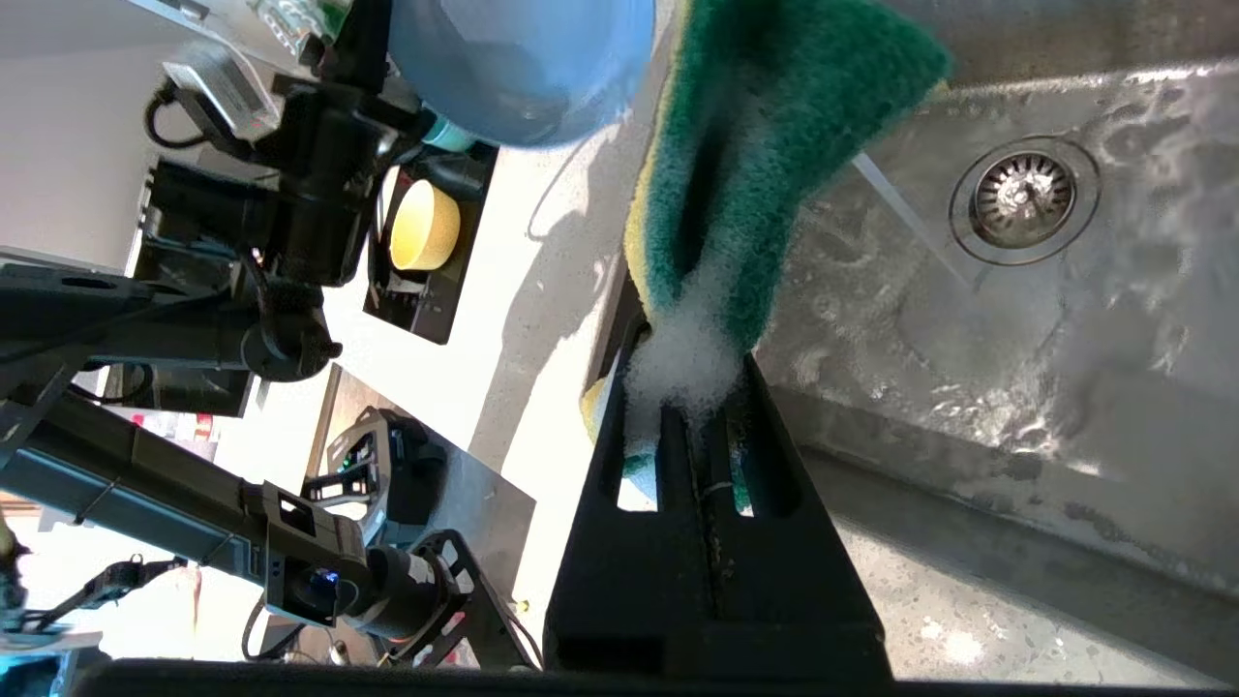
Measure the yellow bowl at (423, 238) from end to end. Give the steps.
Actual size ≈ 11.3 cm
Edge pixels: (418, 270), (432, 185)
Size in pixels = √((432 − 418)² + (270 − 185)²) = 86 px
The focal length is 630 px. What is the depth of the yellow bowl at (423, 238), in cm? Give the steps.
Distance = focal length × actual size / size in pixels = 630 × 11.3 / 86 = 82.8 cm
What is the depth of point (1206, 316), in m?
0.44
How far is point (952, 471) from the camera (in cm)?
54.5
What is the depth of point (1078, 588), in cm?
36.9
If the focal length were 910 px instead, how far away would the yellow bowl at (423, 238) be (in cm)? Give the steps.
Distance = focal length × actual size / size in pixels = 910 × 11.3 / 86 = 119.6 cm
